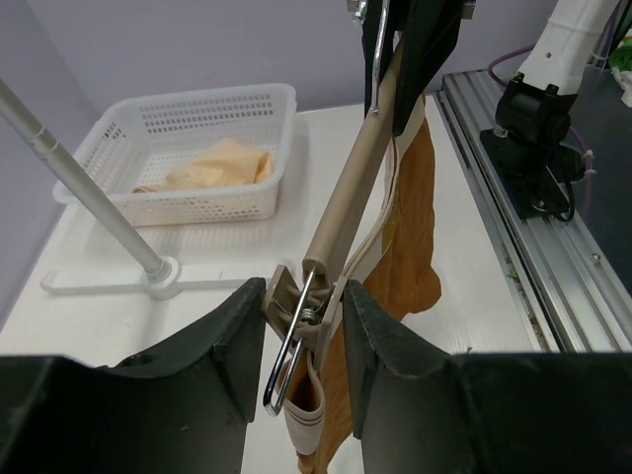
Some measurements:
Looking at the image, how far left or right of the fingertips is the white basket at (208, 202) in m? Leave out the unit. Count left as positive.

+0.150

Robot, how far are your fingertips from the end clip at (297, 316) in m? Leave out the unit.

0.013

How far is the white basket at (208, 202) beyond where the jaws currently end, along the gripper axis in m? Leave out the unit.

0.309

